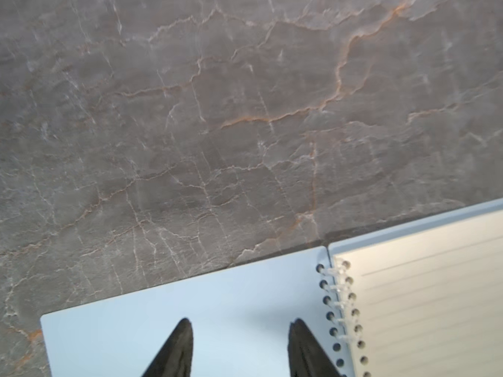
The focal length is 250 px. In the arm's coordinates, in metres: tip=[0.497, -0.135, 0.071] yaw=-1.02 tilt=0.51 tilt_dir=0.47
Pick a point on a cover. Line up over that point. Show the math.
Cover: pixel (119, 346)
Going straight down, the gripper lands at: (238, 275)
Gap right in the image ~ -0.073 m
Gap up in the image ~ -0.039 m
Image right, in the arm's axes = (cos(yaw), sin(yaw)) = (cos(-1.02), sin(-1.02)) = (0.523, -0.852)
Image up, in the arm's axes = (-sin(yaw), cos(yaw)) = (0.852, 0.523)
Move = gap right * image right + gap up * image up = -0.073 * (0.523, -0.852) + (-0.039) * (0.852, 0.523) = (-0.071, 0.042) m
Goal = tip + move = (0.497, -0.135) + (-0.071, 0.042) = (0.426, -0.093) m
Length of the move = sqrt((-0.071)**2 + 0.042**2) = 0.082 m
Already lined up (within 0.02 m)? 0.082 >= 0.02, so no
